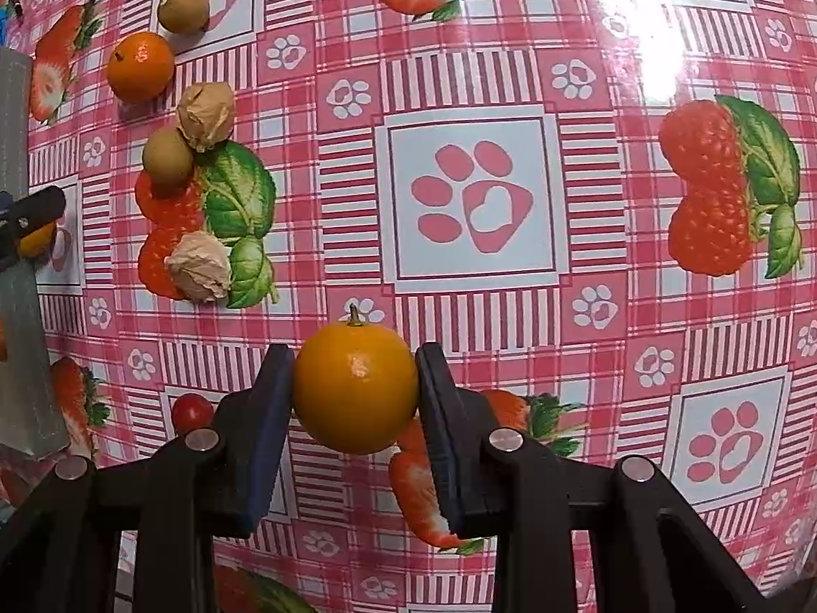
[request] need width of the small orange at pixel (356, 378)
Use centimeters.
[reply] That'd be about 3.4 centimeters.
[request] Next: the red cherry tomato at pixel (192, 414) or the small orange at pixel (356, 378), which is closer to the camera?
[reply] The small orange is closer to the camera.
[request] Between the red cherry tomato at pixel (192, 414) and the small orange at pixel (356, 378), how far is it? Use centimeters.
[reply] Close to 12.7 centimeters.
